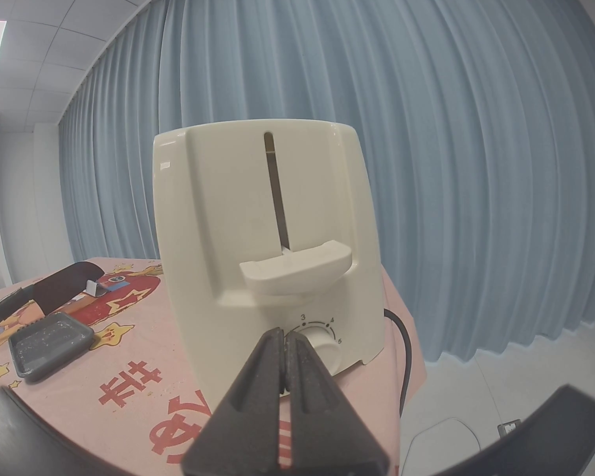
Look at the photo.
**depth of the spot at pixel (x=120, y=201)
[centimeters] Round it. Leave out the unit.**
133

**Of the spot at pixel (x=204, y=241) and the spot at pixel (x=123, y=251), which sits deeper in the scene?**
spot at pixel (x=123, y=251)

**Taking the spot at pixel (x=282, y=231) as the closer one, how much farther is the spot at pixel (x=427, y=219)? [centimeters] Round it. Leave out the unit.**
64

**Report the depth value at the spot at pixel (x=358, y=46). [centimeters] Round it. Leave out the unit.**
63

**Estimate, in the real 3D scene, the distance from the spot at pixel (x=120, y=201) to the spot at pixel (x=123, y=251). [centimeters] Round it. Leave out the unit.**
45

**Estimate the distance between the camera and the spot at pixel (x=327, y=66). [centimeters] Round it. Leave out the unit.**
68

**What distance separates the spot at pixel (x=327, y=66) from the spot at pixel (x=282, y=231)? [centimeters] Round it. Leave out the unit.**
92

